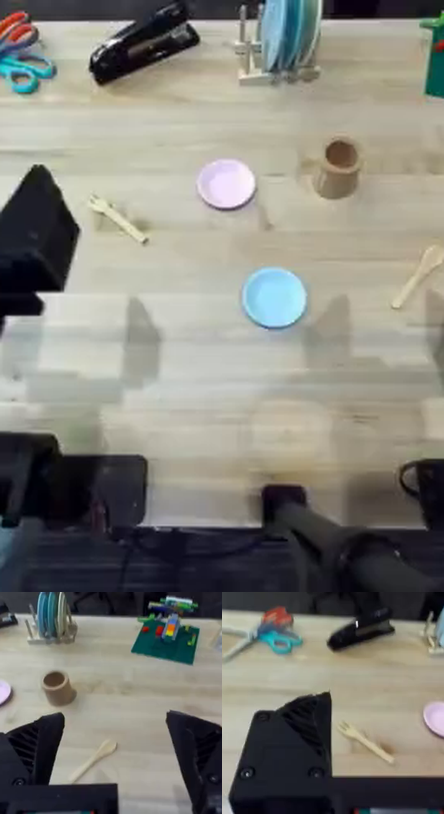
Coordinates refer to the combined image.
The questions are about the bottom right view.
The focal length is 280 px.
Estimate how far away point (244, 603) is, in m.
2.36
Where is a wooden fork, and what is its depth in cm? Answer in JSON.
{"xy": [366, 741], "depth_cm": 47.4}
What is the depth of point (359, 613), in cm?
233.3
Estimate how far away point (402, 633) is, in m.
0.71
